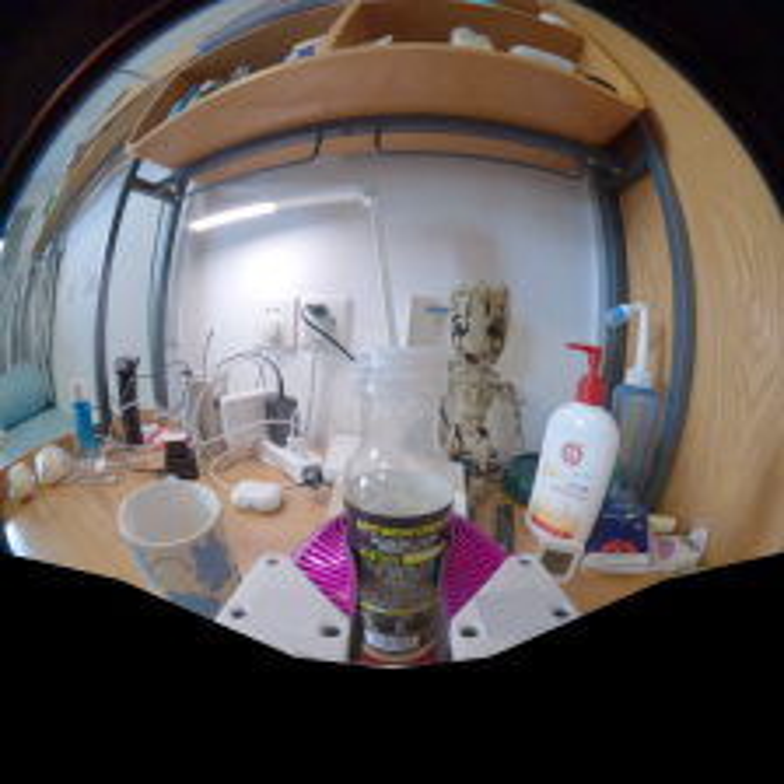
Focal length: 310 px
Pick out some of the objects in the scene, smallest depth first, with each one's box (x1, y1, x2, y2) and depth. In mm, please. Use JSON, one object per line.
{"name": "white patterned cup", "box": [119, 480, 242, 620], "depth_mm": 176}
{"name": "dark blue box", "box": [584, 500, 651, 564], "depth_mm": 215}
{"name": "white pump bottle", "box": [528, 343, 620, 546], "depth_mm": 230}
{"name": "blue bottle", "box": [606, 301, 662, 504], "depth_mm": 267}
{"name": "white power strip", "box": [259, 441, 322, 483], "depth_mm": 377}
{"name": "white power adapter", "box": [259, 318, 284, 346], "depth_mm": 489}

